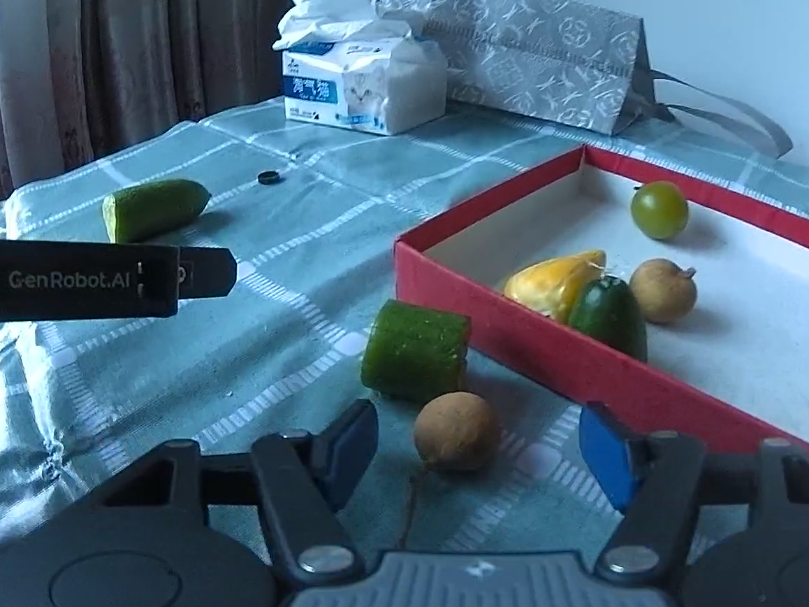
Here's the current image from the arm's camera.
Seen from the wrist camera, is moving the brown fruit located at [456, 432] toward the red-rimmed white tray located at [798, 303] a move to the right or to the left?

right

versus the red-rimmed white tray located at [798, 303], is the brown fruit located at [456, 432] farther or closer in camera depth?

closer

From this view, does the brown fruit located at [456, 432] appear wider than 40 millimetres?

nope

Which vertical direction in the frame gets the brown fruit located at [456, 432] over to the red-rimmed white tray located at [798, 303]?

up

